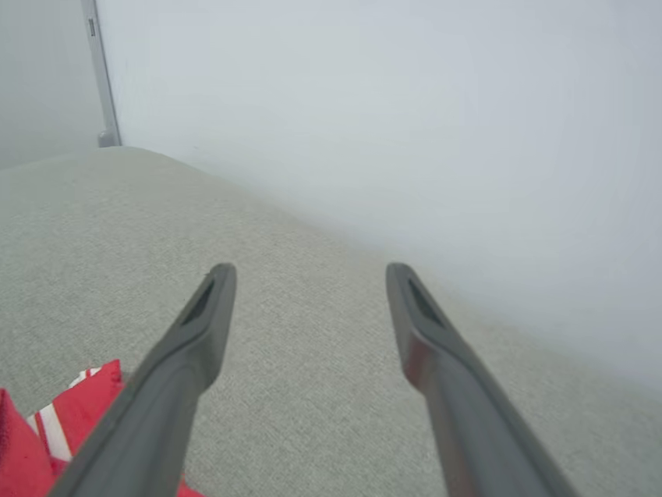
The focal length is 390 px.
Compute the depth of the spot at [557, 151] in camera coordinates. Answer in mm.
Roughly 459 millimeters from the viewpoint.
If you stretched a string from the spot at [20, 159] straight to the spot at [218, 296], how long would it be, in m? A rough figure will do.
~1.10 meters
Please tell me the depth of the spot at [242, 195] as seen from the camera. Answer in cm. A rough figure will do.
Depth: 57 centimeters.
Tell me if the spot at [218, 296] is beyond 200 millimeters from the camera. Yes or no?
no
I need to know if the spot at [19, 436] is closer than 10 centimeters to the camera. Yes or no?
no
